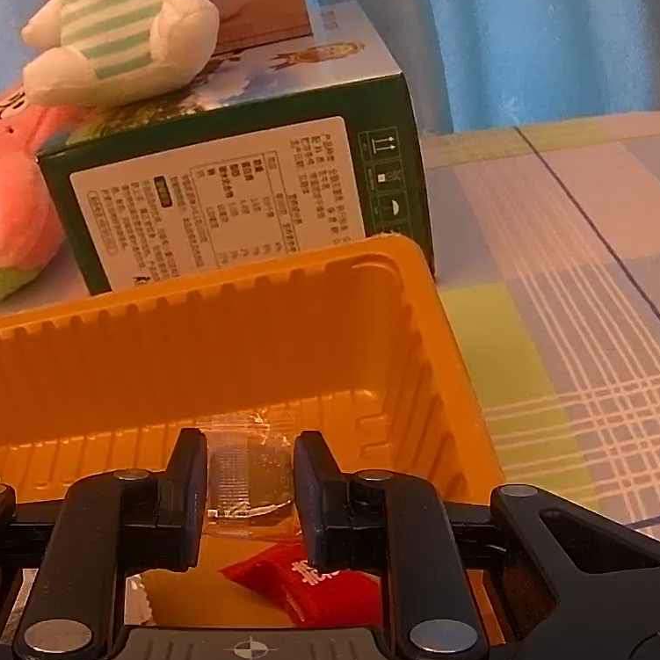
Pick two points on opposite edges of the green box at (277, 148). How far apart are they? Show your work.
True span ≈ 20.1 cm
Endpoints: (46, 182), (416, 129)
Span in the image = sqrt((416 - 46)^2 + (182 - 129)^2) = 374 px
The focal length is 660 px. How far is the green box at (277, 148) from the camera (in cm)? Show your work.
Distance = focal length * true span / span in the image = 660 * 20.1 / 374 = 35.5 cm
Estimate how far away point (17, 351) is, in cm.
30.5
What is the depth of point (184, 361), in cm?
30.3
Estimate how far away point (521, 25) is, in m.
0.59
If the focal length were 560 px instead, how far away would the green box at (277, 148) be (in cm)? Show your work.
Distance = focal length * true span / span in the image = 560 * 20.1 / 374 = 30.1 cm
